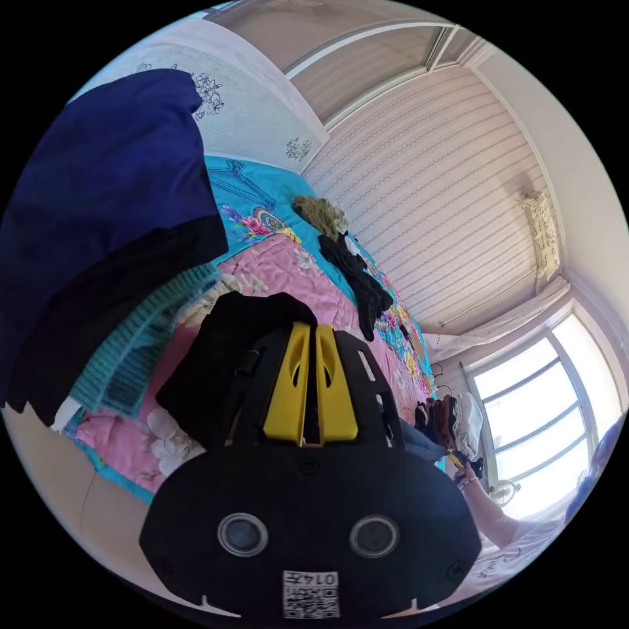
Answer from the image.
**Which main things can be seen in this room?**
Bed, clothes, window, patterned wall, person's arm, gripper

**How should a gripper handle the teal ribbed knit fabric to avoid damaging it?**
Grip gently, avoid snagging or stretching

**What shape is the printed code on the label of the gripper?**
Square

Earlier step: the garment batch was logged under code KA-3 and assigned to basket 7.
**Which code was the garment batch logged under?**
KA-3

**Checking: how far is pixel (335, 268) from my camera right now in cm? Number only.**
95

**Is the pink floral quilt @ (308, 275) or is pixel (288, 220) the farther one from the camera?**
pixel (288, 220)

